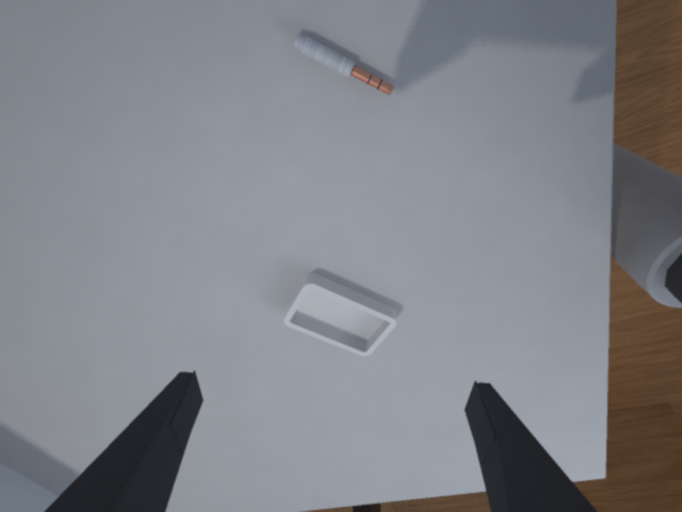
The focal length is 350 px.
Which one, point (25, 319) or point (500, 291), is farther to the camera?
point (25, 319)

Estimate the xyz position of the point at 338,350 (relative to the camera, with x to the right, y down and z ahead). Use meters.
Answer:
(-0.003, 0.104, 0.391)

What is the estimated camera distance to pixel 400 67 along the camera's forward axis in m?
0.234

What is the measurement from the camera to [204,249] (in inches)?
12.76

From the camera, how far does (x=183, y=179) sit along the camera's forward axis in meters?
0.287

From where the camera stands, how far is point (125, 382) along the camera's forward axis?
445 millimetres

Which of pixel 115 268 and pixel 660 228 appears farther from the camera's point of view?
pixel 115 268

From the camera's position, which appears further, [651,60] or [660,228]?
[651,60]

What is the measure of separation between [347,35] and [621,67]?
1076 mm

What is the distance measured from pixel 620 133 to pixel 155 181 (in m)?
1.240

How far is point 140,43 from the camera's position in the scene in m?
0.234

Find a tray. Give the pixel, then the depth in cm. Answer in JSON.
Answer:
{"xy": [339, 316], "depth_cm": 35.8}

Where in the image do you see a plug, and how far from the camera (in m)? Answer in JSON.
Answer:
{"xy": [339, 63], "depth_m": 0.226}

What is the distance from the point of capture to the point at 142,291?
1.174 feet

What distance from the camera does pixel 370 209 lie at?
29.3 centimetres

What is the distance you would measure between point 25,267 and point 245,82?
0.972 ft

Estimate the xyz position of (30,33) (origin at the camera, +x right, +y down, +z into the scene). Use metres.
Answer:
(-0.206, -0.147, 0.234)

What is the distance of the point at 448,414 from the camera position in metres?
0.446

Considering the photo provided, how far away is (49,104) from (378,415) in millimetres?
455
